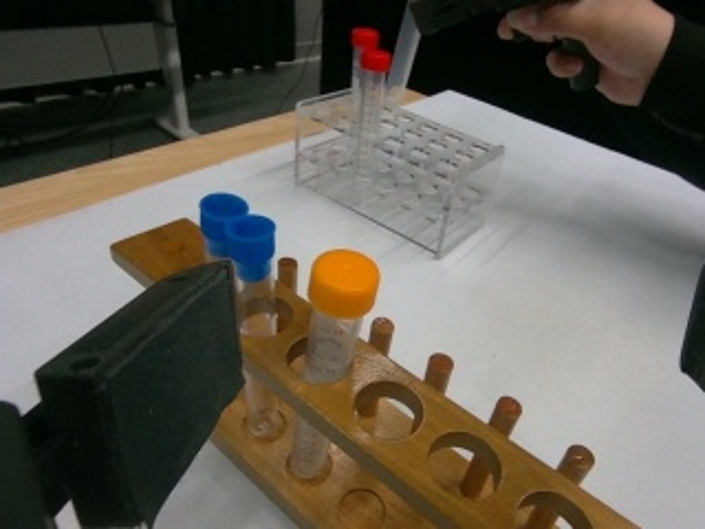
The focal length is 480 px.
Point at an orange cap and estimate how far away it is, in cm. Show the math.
Location: (346, 274)
Edge pixels: (309, 283), (377, 283)
Apparent size = 377 − 309 = 68 px
Real size ≈ 2.0 cm
Distance from the camera = focal length × real size / apparent size = 480 × 2.0 / 68 = 14.1 cm
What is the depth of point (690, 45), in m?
0.329
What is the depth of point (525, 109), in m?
1.101
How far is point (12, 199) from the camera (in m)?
0.381
